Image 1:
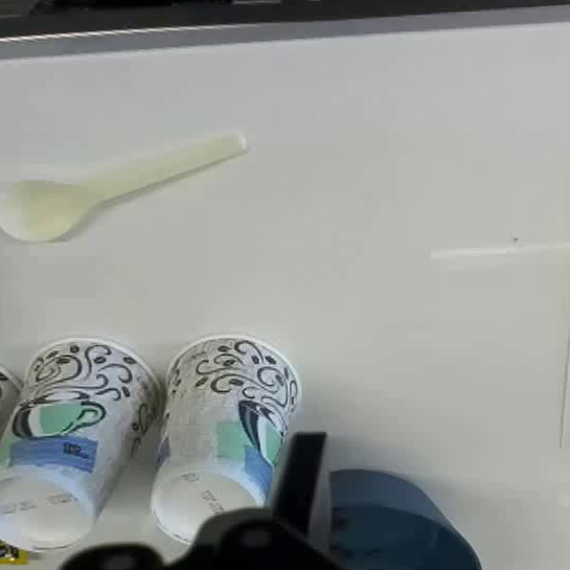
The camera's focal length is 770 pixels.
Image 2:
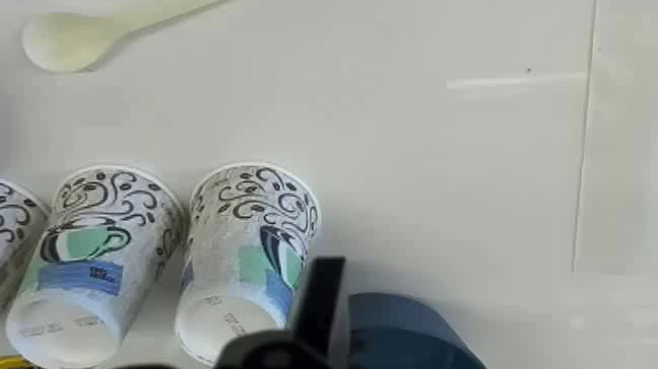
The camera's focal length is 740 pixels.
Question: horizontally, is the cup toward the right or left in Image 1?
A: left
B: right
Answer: A

